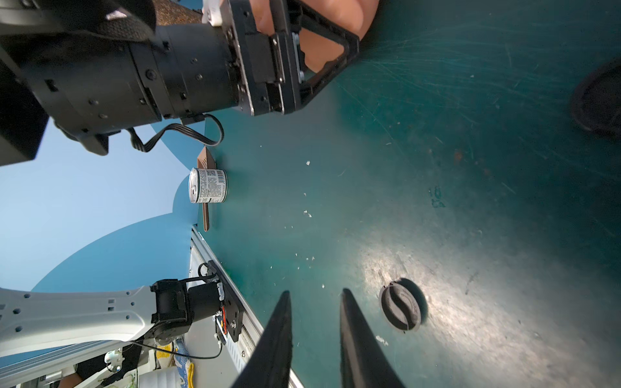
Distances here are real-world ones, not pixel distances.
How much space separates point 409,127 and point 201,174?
0.435m

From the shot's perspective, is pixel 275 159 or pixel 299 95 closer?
pixel 299 95

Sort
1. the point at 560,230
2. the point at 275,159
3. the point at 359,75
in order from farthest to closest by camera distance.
1. the point at 275,159
2. the point at 359,75
3. the point at 560,230

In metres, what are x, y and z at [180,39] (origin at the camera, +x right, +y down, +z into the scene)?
(-0.080, -0.082, 0.134)

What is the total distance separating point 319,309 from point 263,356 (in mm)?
214

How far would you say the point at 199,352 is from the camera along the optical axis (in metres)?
0.600

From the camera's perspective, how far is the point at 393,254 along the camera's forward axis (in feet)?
0.629

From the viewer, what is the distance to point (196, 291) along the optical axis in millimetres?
444

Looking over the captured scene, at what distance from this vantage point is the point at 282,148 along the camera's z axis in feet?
1.072

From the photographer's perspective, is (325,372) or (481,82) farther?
(325,372)

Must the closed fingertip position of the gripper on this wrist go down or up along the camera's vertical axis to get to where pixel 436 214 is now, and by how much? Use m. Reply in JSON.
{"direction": "up", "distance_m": 0.027}

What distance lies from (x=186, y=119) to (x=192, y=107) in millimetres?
18

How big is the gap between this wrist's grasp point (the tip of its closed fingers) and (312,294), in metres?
0.189

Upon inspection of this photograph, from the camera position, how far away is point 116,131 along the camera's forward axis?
0.150 meters

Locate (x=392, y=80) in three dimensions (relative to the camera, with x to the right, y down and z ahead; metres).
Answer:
(0.074, -0.086, 0.198)

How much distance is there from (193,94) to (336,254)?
0.194m

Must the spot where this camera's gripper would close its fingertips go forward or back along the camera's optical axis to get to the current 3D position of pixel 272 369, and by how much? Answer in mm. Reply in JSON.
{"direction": "back", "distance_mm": 31}

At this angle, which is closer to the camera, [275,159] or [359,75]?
[359,75]

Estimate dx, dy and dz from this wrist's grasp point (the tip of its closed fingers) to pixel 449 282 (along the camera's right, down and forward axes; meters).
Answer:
(0.101, 0.018, 0.064)

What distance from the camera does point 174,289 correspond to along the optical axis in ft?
1.384

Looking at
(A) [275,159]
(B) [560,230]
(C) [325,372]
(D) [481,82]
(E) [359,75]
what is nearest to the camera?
(B) [560,230]

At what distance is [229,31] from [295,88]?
0.052 m

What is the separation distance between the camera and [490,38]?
0.478 ft

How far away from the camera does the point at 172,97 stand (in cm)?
14.3

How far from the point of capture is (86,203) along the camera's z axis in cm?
57.0

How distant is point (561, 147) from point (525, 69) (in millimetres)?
49

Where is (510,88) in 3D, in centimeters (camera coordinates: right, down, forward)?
(12.6, -5.5, 13.7)
